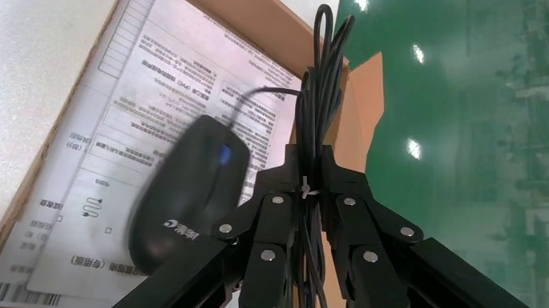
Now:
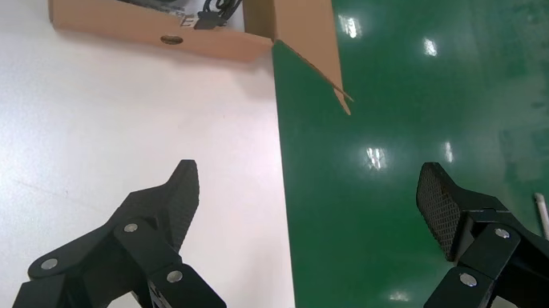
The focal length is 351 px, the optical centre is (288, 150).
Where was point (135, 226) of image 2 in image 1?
on the gripper
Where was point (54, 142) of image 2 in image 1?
out of view
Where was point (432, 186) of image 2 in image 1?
on the gripper
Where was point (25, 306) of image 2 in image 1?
on the gripper
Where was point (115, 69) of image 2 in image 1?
out of view
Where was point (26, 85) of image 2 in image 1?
out of view
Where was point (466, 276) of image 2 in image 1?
on the gripper
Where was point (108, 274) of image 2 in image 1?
on the gripper
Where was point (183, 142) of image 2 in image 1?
out of view
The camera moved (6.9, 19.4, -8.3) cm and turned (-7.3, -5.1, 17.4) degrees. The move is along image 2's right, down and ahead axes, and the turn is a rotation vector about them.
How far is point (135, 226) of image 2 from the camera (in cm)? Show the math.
In image 1: it moves with the camera, so can't triangulate
Estimated depth ≈ 10.0 cm
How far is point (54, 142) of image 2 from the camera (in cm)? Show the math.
In image 1: out of view, so can't triangulate
Estimated depth ≈ 25.9 cm
